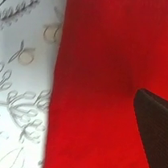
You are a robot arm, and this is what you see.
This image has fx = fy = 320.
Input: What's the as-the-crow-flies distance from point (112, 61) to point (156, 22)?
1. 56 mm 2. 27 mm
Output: 2. 27 mm
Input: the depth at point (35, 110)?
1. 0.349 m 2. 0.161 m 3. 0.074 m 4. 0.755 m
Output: 2. 0.161 m
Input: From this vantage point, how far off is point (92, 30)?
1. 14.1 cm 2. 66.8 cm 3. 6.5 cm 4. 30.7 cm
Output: 1. 14.1 cm
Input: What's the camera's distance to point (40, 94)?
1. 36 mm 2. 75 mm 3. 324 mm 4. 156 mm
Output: 4. 156 mm
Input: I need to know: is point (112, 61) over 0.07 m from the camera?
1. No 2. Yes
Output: 2. Yes
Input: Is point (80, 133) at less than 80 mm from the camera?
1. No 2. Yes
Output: 1. No
